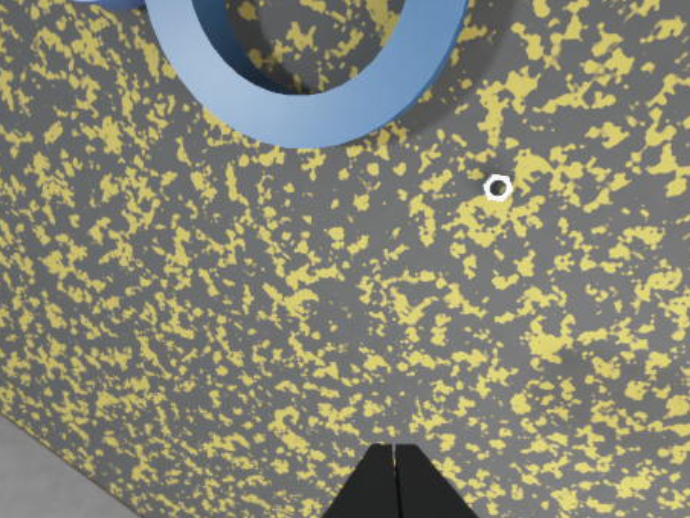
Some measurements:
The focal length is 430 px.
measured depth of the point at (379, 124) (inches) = 5.8
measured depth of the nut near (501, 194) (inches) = 6.5
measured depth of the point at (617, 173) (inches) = 6.1
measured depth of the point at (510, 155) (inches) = 6.4
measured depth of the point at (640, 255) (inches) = 6.4
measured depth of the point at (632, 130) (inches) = 5.9
